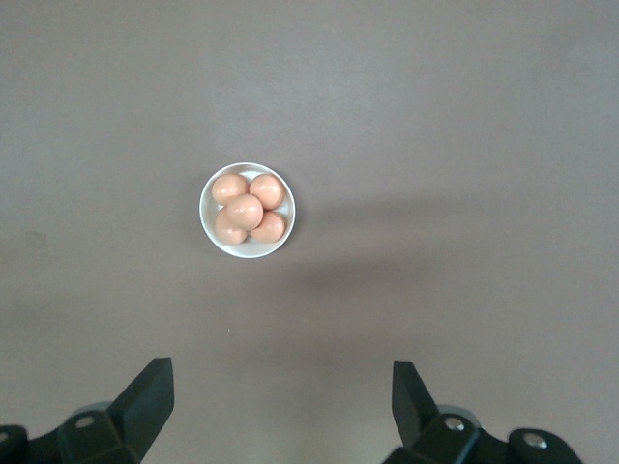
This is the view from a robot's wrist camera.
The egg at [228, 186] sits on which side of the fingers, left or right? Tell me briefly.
Pretty sure it's left.

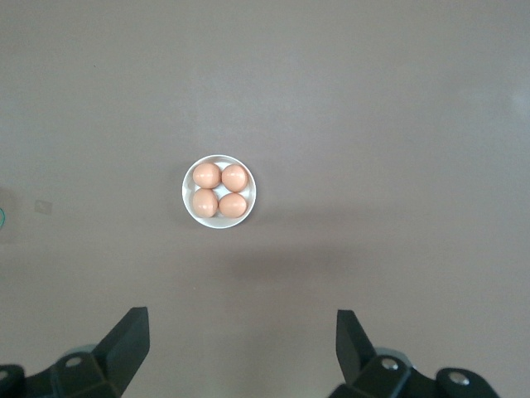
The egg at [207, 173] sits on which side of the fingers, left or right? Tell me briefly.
Pretty sure it's left.

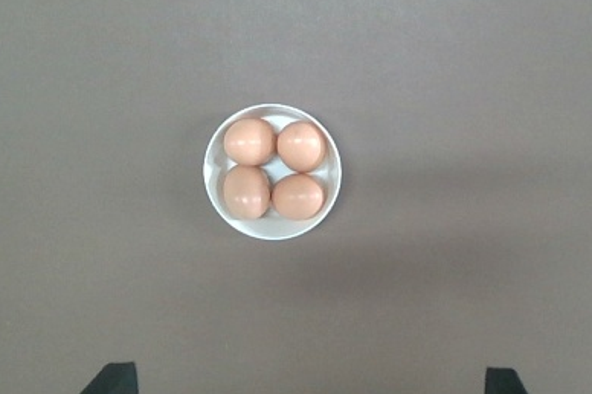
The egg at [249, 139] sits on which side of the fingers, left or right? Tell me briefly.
Pretty sure it's left.

